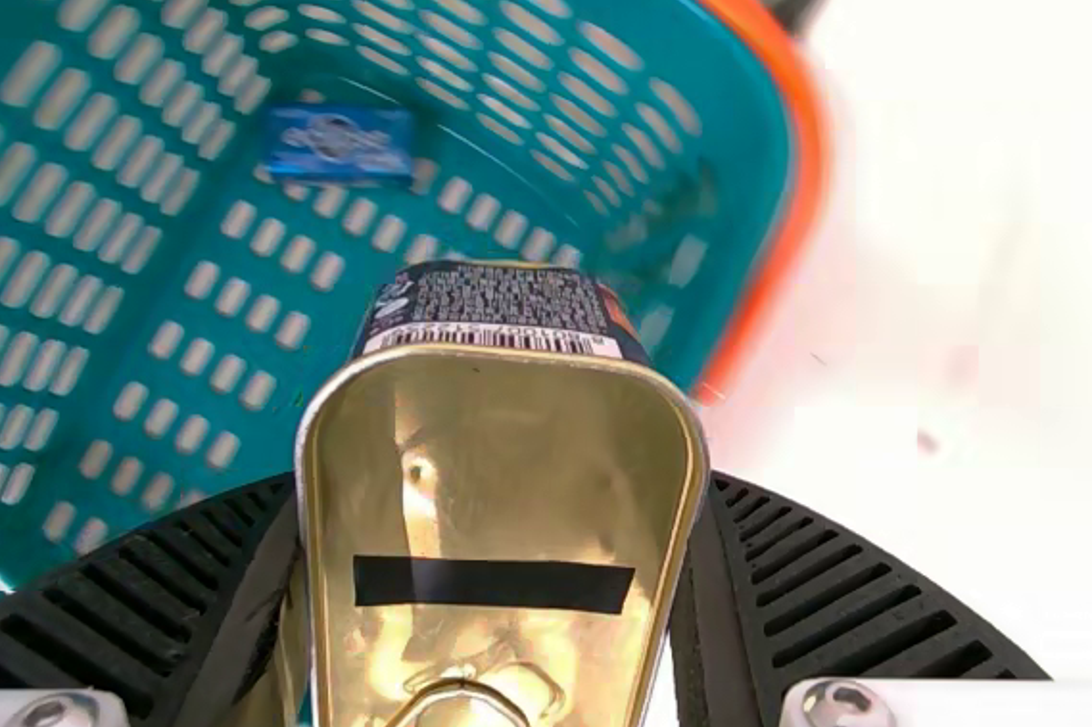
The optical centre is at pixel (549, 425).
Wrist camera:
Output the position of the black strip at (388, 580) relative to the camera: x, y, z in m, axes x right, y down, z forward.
(-0.023, 0.023, 0.110)
